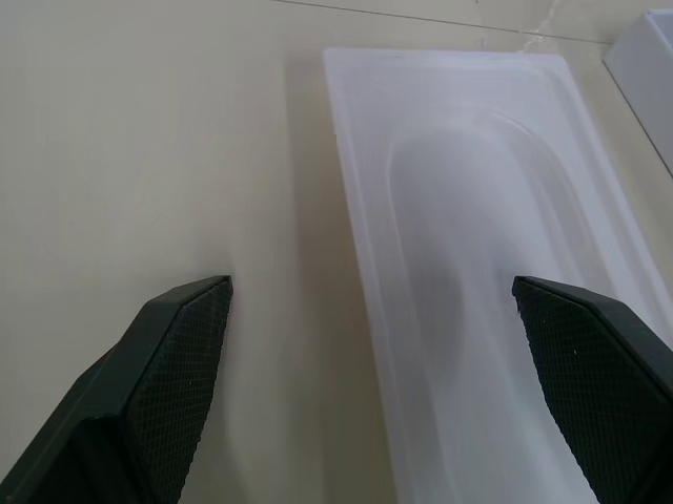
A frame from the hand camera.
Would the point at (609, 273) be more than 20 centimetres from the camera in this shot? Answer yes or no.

no

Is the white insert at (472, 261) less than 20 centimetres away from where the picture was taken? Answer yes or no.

yes

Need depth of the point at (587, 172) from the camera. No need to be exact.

14 centimetres

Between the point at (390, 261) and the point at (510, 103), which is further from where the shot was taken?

the point at (510, 103)

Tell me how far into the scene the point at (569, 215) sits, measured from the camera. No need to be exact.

13 centimetres

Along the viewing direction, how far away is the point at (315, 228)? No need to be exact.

12 centimetres

